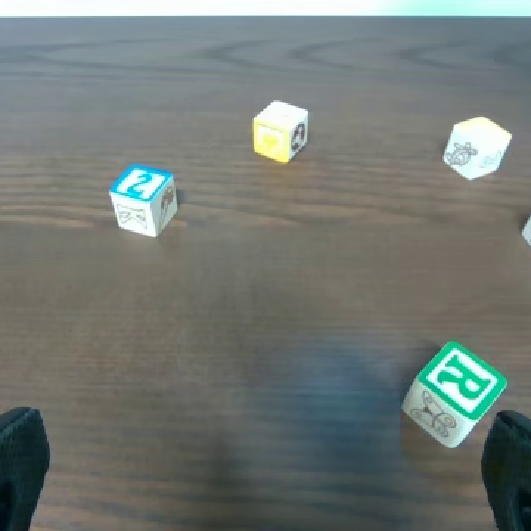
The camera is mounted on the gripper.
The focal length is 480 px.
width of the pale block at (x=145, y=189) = 0.045 meters
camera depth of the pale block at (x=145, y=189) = 0.288 meters
